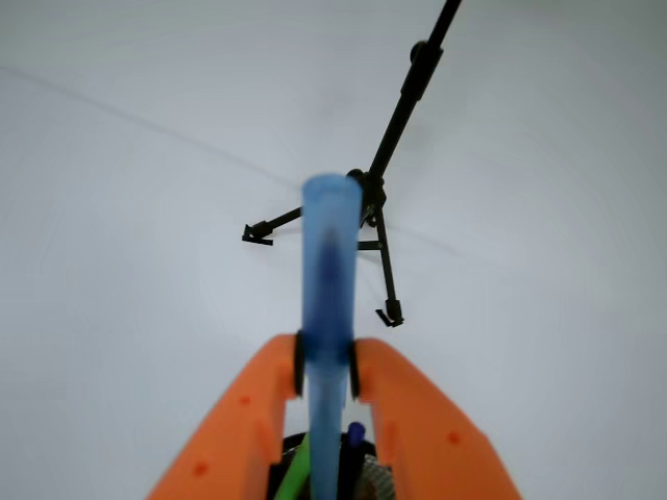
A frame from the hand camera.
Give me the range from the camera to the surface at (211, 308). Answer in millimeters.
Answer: about 300 mm
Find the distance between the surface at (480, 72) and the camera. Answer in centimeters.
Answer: about 37.1 cm
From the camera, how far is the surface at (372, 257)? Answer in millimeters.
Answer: about 423 mm
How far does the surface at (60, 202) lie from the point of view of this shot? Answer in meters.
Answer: about 0.333 m
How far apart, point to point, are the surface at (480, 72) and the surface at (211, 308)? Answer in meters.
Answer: about 0.354 m
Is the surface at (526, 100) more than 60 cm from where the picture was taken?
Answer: no
